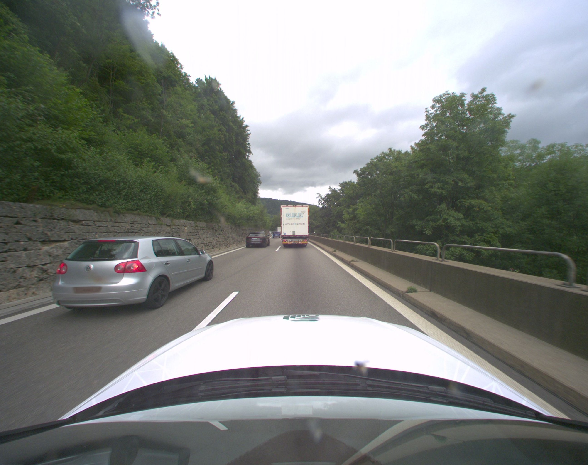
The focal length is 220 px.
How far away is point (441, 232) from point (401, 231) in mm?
7126

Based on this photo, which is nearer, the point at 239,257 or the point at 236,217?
the point at 239,257

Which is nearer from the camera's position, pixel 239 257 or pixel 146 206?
pixel 146 206

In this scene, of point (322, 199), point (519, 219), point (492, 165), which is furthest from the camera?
point (322, 199)

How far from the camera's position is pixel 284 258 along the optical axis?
12492 mm

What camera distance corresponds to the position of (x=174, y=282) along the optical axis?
5038 mm

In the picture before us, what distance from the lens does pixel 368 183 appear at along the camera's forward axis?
2008cm

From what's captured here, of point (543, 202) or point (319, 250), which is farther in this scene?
point (319, 250)

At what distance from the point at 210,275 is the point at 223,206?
543 inches

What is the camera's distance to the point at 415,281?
18.9ft

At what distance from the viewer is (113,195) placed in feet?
27.0

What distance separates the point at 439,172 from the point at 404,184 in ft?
7.26

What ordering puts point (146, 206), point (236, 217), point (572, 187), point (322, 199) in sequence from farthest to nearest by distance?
point (322, 199) → point (236, 217) → point (572, 187) → point (146, 206)

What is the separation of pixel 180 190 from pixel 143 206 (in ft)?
8.92

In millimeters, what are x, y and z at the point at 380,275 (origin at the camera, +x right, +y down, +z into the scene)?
(2600, 1374, 6926)

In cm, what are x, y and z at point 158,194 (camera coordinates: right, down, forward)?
(-690, -178, 1088)

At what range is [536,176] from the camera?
11788 millimetres

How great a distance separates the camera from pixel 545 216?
523 inches

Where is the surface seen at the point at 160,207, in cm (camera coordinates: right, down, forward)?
(-688, -115, 1103)

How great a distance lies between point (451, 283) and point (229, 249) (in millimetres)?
17479

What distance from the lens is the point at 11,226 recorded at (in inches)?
201

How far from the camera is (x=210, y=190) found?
56.2ft

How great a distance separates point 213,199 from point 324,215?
1813 inches
